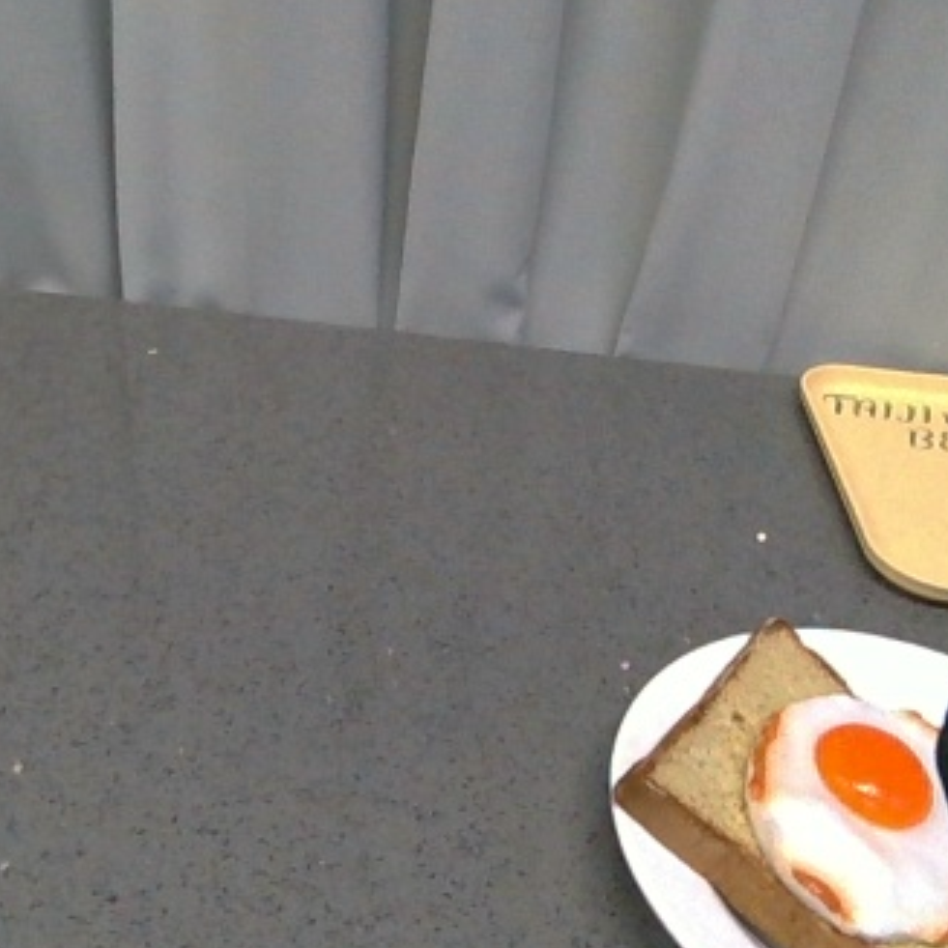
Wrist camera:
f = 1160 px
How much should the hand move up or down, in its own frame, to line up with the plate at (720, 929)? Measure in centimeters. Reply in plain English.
The up/down move of the end effector in its own frame that lines it up with the plate at (720, 929) is 23.7 centimeters down.
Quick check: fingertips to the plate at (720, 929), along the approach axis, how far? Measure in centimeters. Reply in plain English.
The gripper's remaining advance to be level with the plate at (720, 929) is 17.0 centimeters.
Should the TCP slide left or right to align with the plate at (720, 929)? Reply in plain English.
Relative to the end effector, the plate at (720, 929) falls on the right.
